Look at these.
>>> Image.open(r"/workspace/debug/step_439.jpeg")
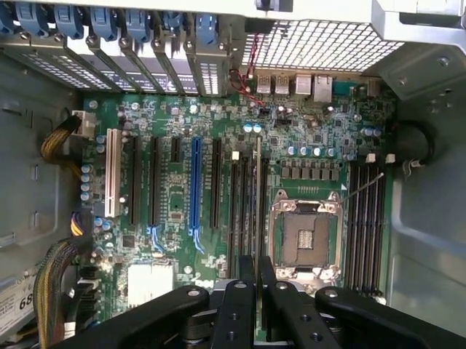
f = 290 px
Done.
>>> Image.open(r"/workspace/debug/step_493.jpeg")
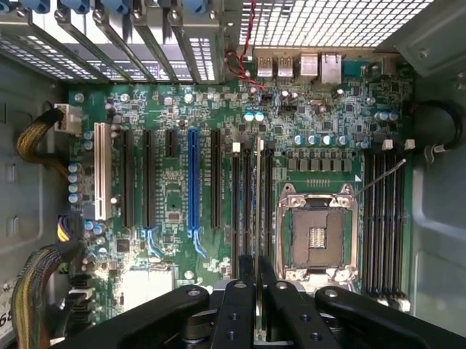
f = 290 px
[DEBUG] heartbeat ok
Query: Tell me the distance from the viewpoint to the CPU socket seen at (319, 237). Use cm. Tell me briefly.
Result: 27.0 cm or so.
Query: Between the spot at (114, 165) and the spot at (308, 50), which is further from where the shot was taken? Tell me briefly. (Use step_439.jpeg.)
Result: It's the spot at (114, 165).
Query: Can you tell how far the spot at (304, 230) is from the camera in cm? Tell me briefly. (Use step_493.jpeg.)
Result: Around 26.9 cm.
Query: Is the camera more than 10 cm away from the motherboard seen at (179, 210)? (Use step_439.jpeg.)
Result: yes
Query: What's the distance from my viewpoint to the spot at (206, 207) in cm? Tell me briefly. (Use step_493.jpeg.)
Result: 26.8 cm.
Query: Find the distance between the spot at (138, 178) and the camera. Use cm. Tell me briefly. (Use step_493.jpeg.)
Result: 26.7 cm from the camera.
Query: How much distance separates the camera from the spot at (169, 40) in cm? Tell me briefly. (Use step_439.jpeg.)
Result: 18.2 cm.
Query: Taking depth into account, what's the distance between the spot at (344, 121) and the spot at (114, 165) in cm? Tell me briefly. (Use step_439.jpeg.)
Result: ~23.6 cm
